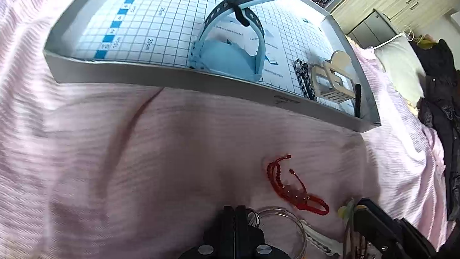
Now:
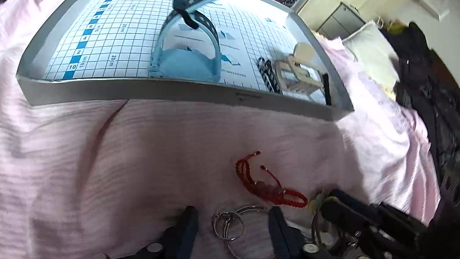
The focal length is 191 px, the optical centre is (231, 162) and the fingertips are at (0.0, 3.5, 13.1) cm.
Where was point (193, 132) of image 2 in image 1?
[228, 128]
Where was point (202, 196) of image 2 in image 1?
[232, 194]
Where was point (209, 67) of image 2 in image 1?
[250, 65]
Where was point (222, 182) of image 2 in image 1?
[252, 181]
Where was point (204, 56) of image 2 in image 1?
[245, 51]
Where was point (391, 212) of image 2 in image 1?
[411, 231]
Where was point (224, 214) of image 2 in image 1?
[250, 213]
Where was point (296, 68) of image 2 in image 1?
[331, 75]
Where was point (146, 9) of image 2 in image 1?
out of view
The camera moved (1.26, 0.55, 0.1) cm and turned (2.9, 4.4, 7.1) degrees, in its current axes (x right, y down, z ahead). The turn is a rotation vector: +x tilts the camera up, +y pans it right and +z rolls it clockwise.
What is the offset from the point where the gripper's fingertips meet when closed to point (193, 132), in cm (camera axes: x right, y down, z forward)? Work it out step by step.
In image 1: (228, 128)
Lens distortion: small
Corrected for the turn = (228, 128) rotated by (-2.9, -4.4, -7.1) degrees = (210, 139)
Parallax in x = 210 - 193 = 17 px
Pixels from centre = 210 - 231 = -21 px
Depth = (focal length * move right - pixels from centre * move ahead) / parallax = (191 * 1.26 - (-21) * 0.1) / 17 = (240.66 - (-2.1)) / 17 = 242.76 / 17 = 14.3 cm
Right of the camera = (x - centre x) * depth / focal length = (193 - 231) * 14.3 / 191 = -2.8 cm
Down from the camera = (y - centre y) * depth / focal length = (132 - 162) * 14.3 / 191 = -2.2 cm
From the fingertips = (right, down, depth) - fingertips = (-2.8, -2.2, 14.3) - (0.0, 3.5, 13.1) = (-2.8, -5.7, 1.2) cm
Would the fingertips close on that exact spot? no
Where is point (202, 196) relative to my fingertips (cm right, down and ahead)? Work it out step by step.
In image 1: (232, 194)
Lens distortion: small
Corrected for the turn = (232, 194) rotated by (-2.9, -4.4, -7.1) degrees = (222, 205)
Parallax in x = 222 - 202 = 20 px
Pixels from centre = 222 - 231 = -9 px
Depth = (focal length * move right - pixels from centre * move ahead) / parallax = (191 * 1.26 - (-9) * 0.1) / 20 = (240.66 - (-0.9)) / 20 = 241.56 / 20 = 12.1 cm
Right of the camera = (x - centre x) * depth / focal length = (202 - 231) * 12.1 / 191 = -1.8 cm
Down from the camera = (y - centre y) * depth / focal length = (196 - 162) * 12.1 / 191 = 2.2 cm
From the fingertips = (right, down, depth) - fingertips = (-1.8, 2.2, 12.1) - (0.0, 3.5, 13.1) = (-1.8, -1.3, -1.0) cm
Would the fingertips close on that exact spot? maybe
